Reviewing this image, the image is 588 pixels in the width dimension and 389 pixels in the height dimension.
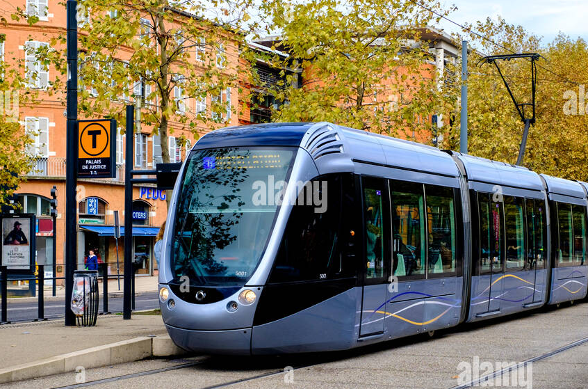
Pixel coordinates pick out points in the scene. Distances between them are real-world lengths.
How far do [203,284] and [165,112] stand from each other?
838 cm

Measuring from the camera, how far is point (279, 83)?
23.9m

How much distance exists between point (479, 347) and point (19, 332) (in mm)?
7302

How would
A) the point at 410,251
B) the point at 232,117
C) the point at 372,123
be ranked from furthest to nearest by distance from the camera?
the point at 232,117, the point at 372,123, the point at 410,251

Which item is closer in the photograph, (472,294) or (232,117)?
(472,294)

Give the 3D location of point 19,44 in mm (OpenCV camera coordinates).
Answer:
(-13481, -7322, 45536)

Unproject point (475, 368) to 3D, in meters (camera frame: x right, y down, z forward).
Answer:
(2.20, 2.11, 11.17)

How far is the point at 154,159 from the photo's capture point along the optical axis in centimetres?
4437

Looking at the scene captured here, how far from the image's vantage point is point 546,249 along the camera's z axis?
19.9 meters

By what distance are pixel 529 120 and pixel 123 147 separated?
25.5m

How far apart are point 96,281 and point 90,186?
31743 mm

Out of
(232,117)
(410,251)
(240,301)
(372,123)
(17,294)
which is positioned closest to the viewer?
(240,301)

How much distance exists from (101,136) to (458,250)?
6.31m

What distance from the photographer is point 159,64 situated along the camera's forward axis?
741 inches

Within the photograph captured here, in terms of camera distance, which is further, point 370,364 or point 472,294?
point 472,294

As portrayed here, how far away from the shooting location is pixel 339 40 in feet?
76.3

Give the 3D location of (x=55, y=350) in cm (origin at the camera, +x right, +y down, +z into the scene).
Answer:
(-313, 204, 1206)

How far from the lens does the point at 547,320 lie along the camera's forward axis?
18.4 metres

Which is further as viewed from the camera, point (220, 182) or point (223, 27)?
point (223, 27)

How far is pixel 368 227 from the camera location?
12.4 meters

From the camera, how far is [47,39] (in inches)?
1771

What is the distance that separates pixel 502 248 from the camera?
56.5ft

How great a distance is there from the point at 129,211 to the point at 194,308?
6460 mm
